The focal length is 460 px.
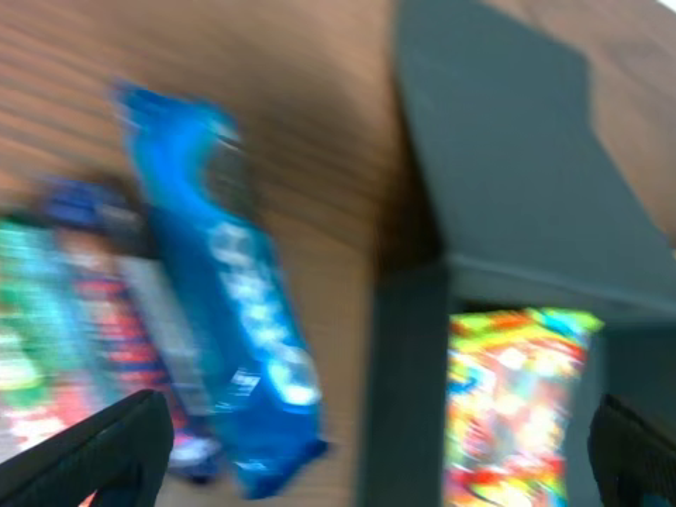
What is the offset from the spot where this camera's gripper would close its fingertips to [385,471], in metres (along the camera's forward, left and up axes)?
(0.120, -0.015, -0.069)

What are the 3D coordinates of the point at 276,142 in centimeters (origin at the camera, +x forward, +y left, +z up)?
(26.1, 3.4, 6.2)

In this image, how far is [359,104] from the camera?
288mm

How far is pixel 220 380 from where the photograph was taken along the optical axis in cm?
19.5

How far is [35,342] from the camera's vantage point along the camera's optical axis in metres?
0.177

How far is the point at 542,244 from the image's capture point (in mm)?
230

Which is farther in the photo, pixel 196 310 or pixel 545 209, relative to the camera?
pixel 545 209

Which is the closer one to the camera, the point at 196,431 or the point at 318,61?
the point at 196,431

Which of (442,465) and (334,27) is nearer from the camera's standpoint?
(442,465)

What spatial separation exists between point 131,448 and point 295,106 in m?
0.221

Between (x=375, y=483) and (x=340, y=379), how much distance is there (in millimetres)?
55

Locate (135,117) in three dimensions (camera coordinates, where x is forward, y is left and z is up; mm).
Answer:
(198, 84, 57)

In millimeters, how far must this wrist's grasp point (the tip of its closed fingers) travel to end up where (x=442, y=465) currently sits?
101

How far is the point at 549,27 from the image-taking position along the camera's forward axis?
382 mm

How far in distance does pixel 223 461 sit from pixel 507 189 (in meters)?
0.195

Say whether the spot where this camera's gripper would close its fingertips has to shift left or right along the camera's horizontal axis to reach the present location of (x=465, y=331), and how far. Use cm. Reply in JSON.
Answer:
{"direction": "right", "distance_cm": 6.5}

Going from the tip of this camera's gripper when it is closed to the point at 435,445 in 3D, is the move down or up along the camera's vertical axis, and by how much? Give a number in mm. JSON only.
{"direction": "down", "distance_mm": 44}

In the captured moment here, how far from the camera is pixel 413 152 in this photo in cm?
29.9

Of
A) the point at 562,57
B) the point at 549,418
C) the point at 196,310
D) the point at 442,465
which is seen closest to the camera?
the point at 442,465

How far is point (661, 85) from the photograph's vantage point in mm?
444

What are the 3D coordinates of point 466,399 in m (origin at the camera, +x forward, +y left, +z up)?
(0.253, -0.073, -0.082)

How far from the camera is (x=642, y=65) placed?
43.5 cm

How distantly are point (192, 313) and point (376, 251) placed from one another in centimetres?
11.7

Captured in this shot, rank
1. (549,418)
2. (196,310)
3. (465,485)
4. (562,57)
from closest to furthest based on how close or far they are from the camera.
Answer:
1. (196,310)
2. (465,485)
3. (549,418)
4. (562,57)

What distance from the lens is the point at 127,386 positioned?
0.187 m

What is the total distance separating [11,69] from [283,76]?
0.420 ft

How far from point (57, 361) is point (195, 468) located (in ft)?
0.221
